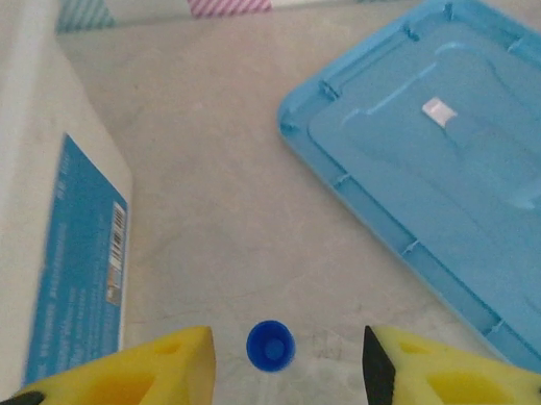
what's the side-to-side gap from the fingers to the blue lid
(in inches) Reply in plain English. Should be 5.9 inches right.
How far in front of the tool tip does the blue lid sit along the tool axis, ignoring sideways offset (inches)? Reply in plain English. That'd be 8.9 inches.
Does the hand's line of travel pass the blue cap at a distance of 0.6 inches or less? nope
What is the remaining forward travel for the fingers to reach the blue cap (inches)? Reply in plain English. I'd say 1.1 inches.
